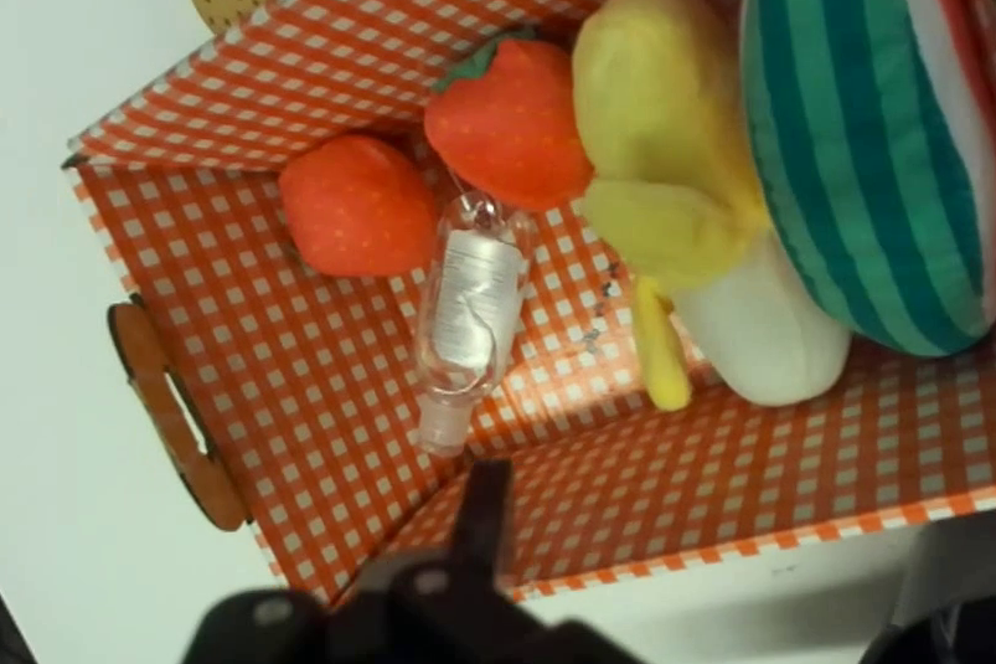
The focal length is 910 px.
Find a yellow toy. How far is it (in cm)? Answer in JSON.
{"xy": [675, 204], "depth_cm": 23.8}
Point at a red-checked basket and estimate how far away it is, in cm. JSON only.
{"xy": [724, 479], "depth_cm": 26.8}
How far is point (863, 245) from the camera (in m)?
0.212
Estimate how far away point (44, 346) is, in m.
0.476
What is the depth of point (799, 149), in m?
0.202
